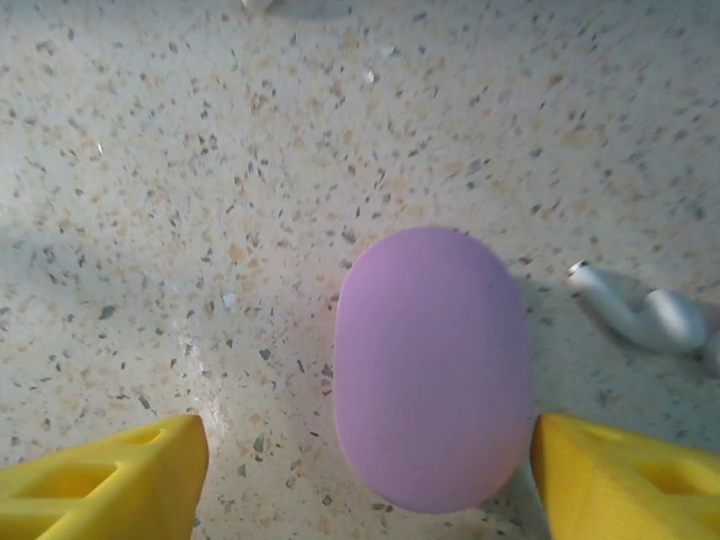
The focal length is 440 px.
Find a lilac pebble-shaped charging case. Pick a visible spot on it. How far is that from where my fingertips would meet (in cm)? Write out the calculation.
Where the fingertips would meet: pixel (368, 438), depth: about 9.3 cm
Lilac pebble-shaped charging case: pixel (431, 366), depth: about 8.7 cm
Forward = object depth - fingertip depth = 8.7 - 9.3 = -0.6 cm
Right of the fingertips: about 1.2 cm
Down from the fingertips: about -1.6 cm
Straight-line distance = sqrt(forward^2 + right^2 + down^2) = sqrt((-0.6)^2 + 1.2^2 + (-1.6)^2) = 2.1 cm
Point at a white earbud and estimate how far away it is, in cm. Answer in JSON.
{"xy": [675, 323], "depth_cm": 10.4}
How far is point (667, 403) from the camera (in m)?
0.107
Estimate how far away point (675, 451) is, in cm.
7.2
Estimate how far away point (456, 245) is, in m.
0.096
